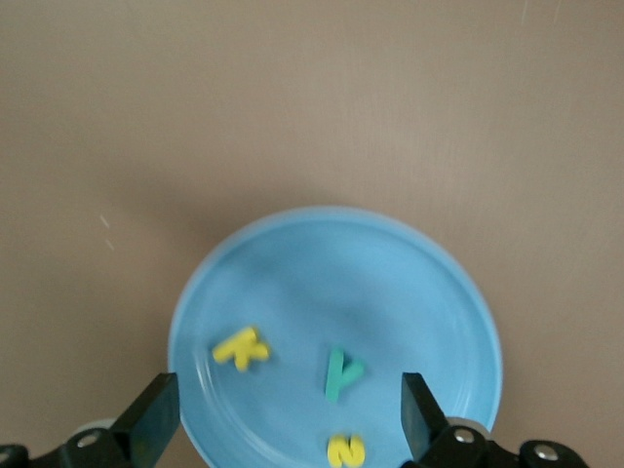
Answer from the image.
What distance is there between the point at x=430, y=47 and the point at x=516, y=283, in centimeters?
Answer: 15.0
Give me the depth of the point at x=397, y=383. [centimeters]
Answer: 24.0
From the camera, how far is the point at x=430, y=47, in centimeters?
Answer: 21.9
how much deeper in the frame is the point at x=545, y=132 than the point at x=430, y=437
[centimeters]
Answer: 10.4
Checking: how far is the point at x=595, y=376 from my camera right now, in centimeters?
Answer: 23.2
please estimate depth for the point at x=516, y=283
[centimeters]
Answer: 23.0
